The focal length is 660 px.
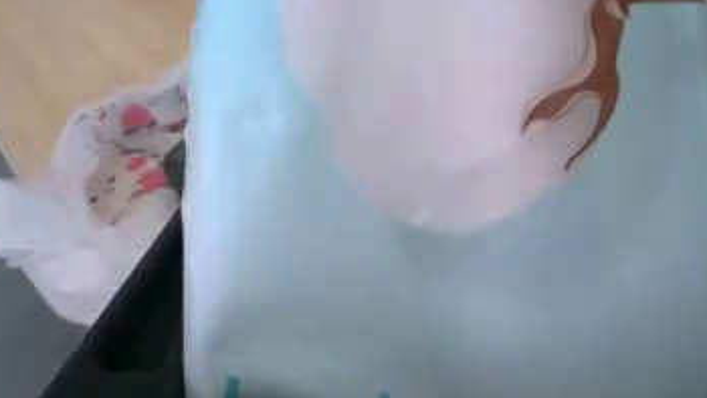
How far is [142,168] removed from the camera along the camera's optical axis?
521mm

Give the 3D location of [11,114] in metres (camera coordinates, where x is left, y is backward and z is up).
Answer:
(0.342, -0.677, 0.085)

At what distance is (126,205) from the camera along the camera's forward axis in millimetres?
485

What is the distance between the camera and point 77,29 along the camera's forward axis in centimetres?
81.2

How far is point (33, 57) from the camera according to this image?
2.542 ft

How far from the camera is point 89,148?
477mm

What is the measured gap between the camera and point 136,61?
0.699 metres

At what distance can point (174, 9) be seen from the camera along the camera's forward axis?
2.588 feet

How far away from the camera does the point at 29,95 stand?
702 mm

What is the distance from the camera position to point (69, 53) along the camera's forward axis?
2.503ft
